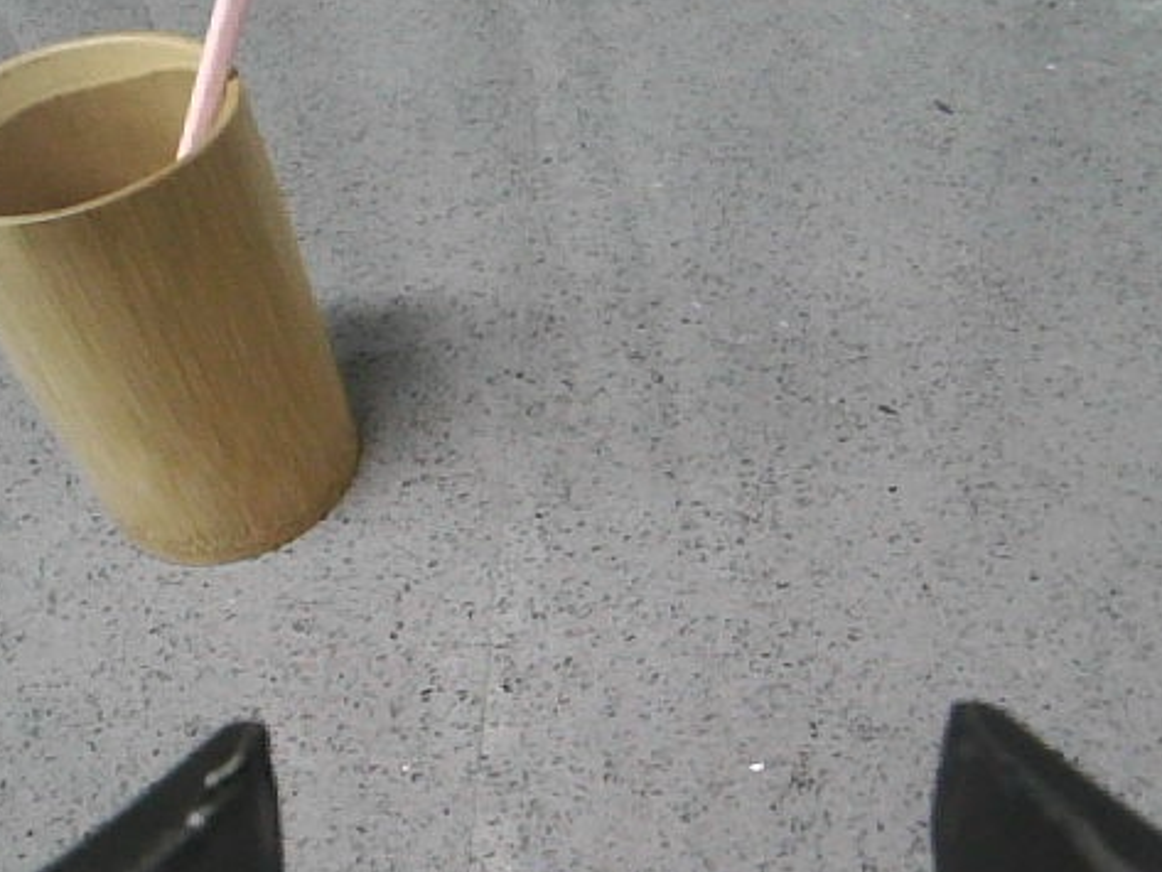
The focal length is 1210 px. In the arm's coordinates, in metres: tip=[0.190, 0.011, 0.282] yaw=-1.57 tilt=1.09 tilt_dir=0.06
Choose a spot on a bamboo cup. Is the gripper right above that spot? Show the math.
Bamboo cup: at (133, 278)
Going straight down, the gripper lands: below the picture
Offset right in the picture ≈ -0.119 m
Offset up in the picture ≈ 0.166 m
Picture right, in the arm's axes = (cos(yaw), sin(yaw)) = (cos(-1.57), sin(-1.57)) = (0.001, -1.000)
Picture up, in the arm's axes = (-sin(yaw), cos(yaw)) = (1.000, 0.001)
Move = offset right · picture right + offset up · picture up = -0.119 · (0.001, -1.000) + 0.166 · (1.000, 0.001) = (0.166, 0.119) m
Goal = tip + move = (0.190, 0.011) + (0.166, 0.119) = (0.356, 0.130) m
Length of the move = √(0.166² + 0.119²) = 0.204 m
Lined up (within 0.02 m)? 0.204 ≥ 0.02, so no
